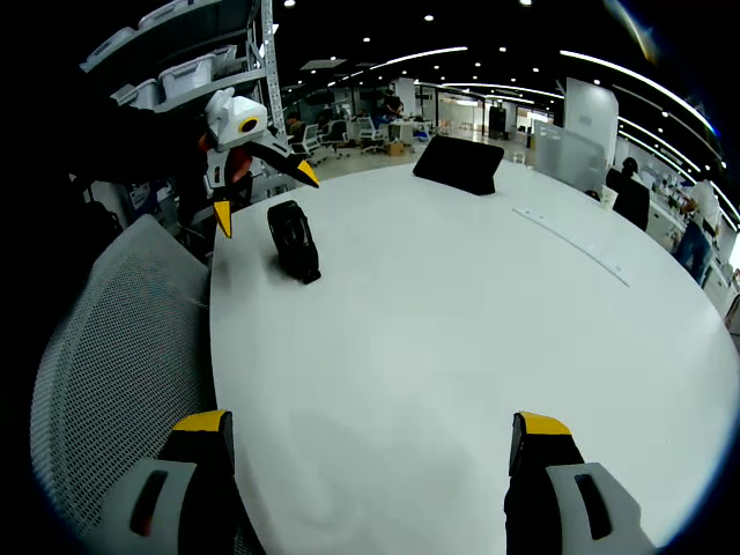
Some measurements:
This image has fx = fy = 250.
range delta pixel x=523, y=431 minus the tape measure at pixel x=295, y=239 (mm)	-210
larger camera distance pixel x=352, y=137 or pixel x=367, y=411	pixel x=352, y=137
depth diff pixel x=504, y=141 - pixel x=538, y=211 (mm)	3589
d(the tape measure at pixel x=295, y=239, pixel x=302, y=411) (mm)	198
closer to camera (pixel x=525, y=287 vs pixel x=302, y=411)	pixel x=302, y=411
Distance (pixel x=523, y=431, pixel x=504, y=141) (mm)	5910
